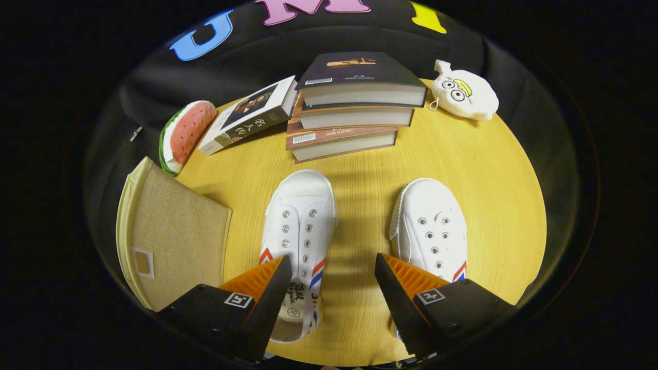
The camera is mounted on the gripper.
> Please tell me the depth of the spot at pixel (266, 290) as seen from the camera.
0.084 meters
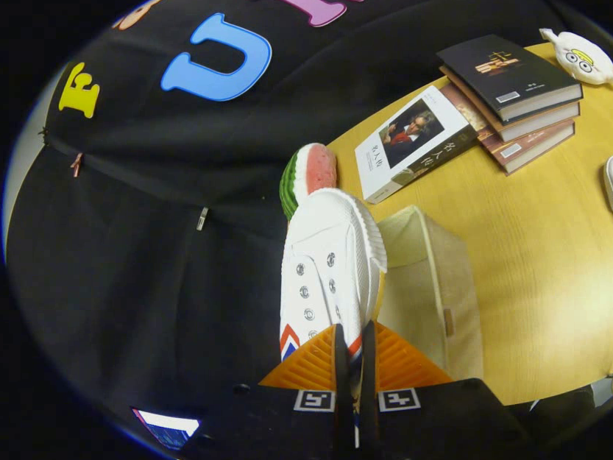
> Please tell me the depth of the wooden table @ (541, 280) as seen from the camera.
0.201 meters
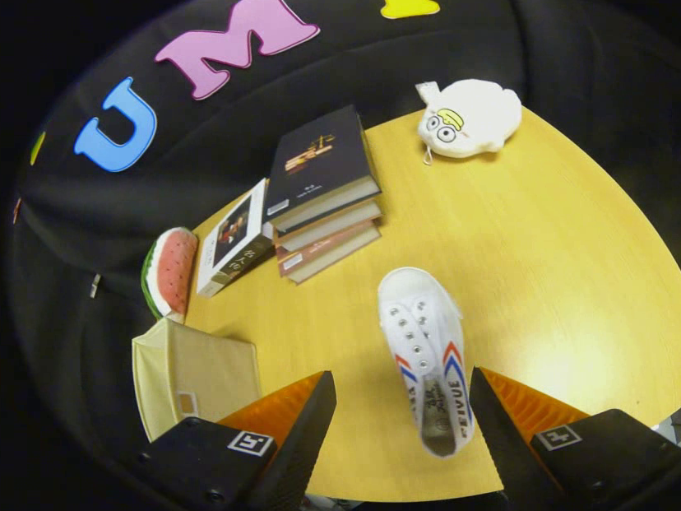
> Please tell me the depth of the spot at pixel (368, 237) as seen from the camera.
0.402 meters
